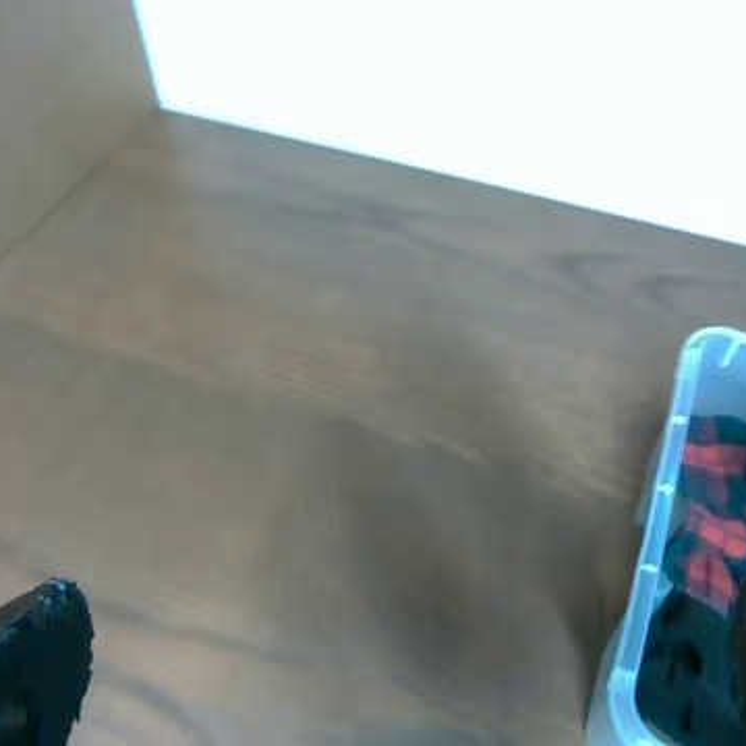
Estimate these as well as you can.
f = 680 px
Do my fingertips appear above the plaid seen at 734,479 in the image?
nope
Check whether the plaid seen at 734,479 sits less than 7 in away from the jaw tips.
nope
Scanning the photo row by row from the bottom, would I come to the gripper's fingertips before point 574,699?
nope
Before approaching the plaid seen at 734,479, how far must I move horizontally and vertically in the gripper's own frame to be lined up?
right 8.1 in / down 6.5 in
